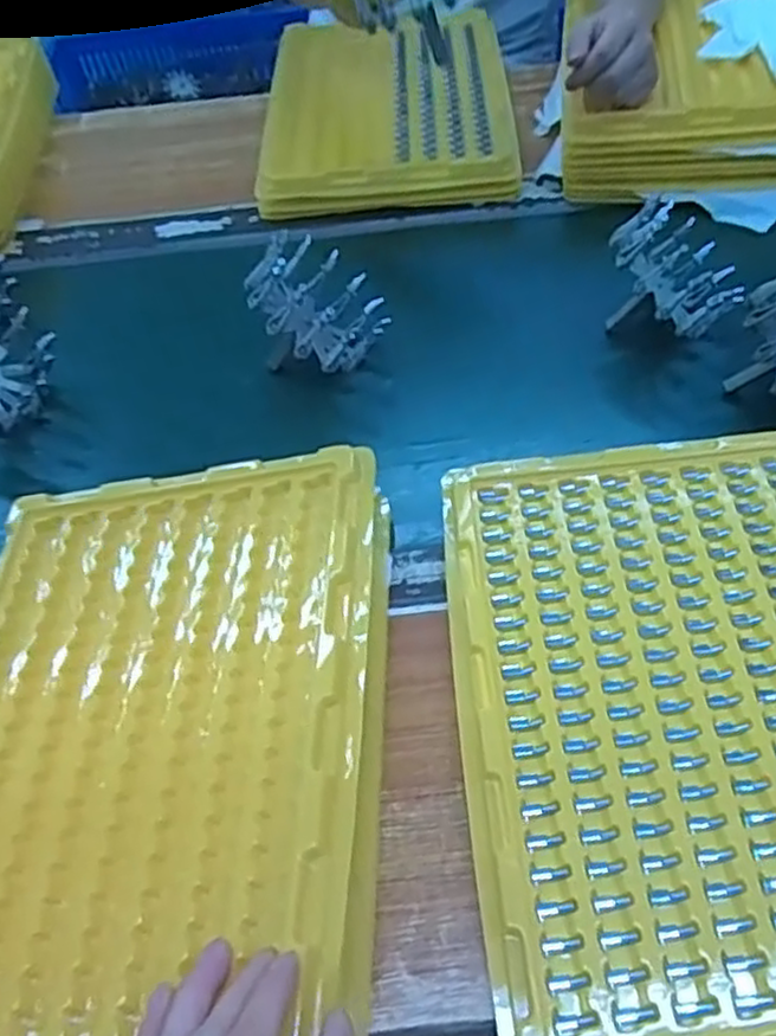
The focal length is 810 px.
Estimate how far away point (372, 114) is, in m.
0.879
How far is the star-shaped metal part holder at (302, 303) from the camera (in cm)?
67.4
